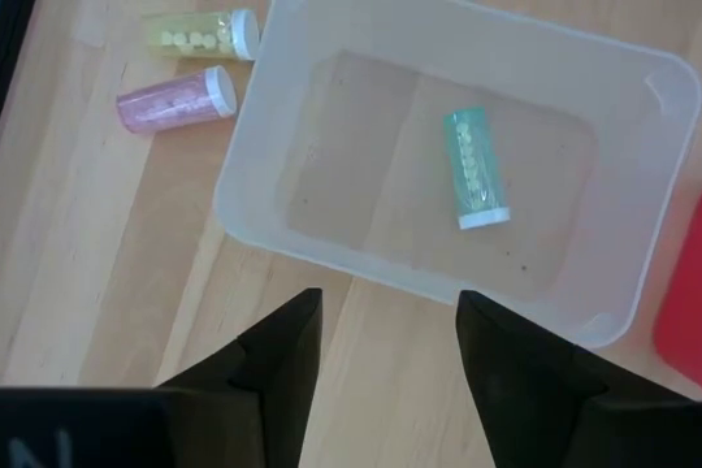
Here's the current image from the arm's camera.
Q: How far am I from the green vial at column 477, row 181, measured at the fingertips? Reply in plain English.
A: Measured from the fingertips, the green vial at column 477, row 181 is 13.5 centimeters away.
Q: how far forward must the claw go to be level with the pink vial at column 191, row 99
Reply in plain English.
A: Measured along the approach axis, the fingertips are short of the pink vial at column 191, row 99 by 15.0 centimeters.
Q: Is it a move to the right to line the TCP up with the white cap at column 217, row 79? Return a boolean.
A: False
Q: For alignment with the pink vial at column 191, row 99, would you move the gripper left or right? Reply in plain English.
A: To center on the pink vial at column 191, row 99, the arm must translate left.
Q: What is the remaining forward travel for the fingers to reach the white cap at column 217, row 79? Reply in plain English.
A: Counting only the direction the gripper points, the white cap at column 217, row 79 is ahead of the jaw tips by 15.1 centimeters.
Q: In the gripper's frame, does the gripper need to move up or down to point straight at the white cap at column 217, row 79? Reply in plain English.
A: For pointing at the white cap at column 217, row 79, the required vertical shift in gripper coordinates is up.
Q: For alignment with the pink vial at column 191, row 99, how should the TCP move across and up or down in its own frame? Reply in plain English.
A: The in-plane displacement from the gripper axis to the pink vial at column 191, row 99 amounts to 10.1 centimeters to the left and 4.8 centimeters up.
